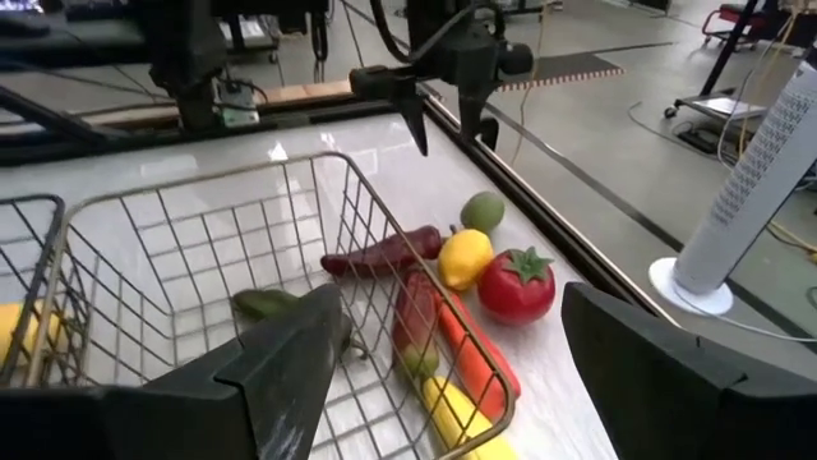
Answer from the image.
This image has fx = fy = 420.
[INFO] the basket at (155, 288) lateral side: Left
[INFO] required lateral move for the red tomato: Right
[INFO] TCP to the green vegetable at (480, 215) along tool axis: 372 mm
